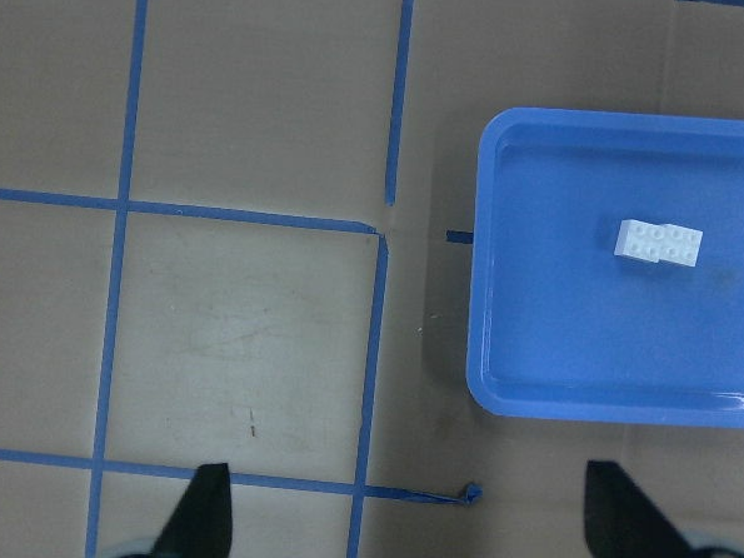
How far are the pincers' tips from the blue tray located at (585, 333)? (Unit: cm) 41.0 centimeters
